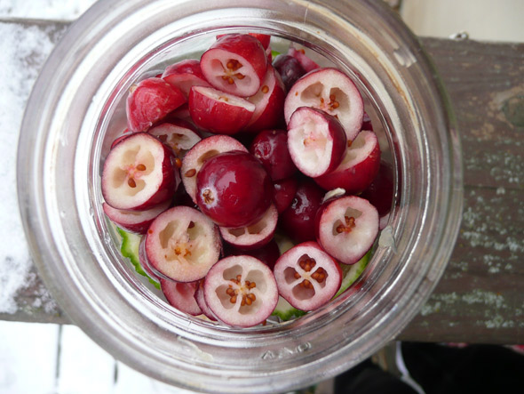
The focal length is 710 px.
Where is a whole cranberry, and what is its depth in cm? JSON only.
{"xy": [234, 188], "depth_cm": 14.9}
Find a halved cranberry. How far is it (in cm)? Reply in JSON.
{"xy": [329, 98], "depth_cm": 16.2}
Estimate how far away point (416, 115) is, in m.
0.162
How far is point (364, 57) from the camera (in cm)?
16.7
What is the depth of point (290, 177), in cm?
16.4
